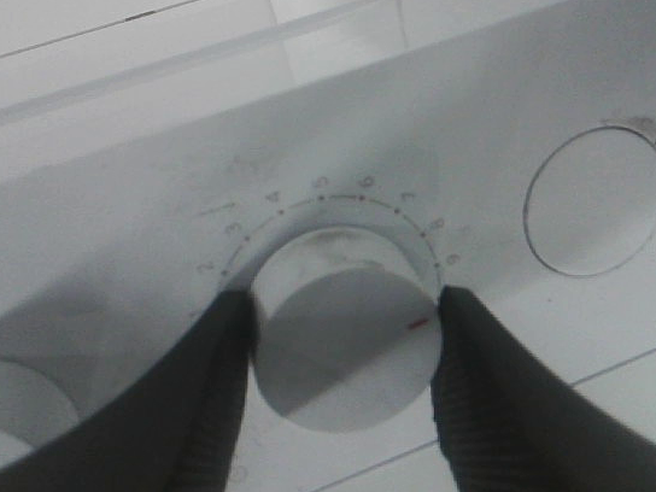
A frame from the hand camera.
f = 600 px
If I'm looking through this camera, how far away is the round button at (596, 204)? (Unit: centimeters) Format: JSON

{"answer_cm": 13.5}

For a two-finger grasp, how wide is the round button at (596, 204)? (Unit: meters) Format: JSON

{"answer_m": 0.035}

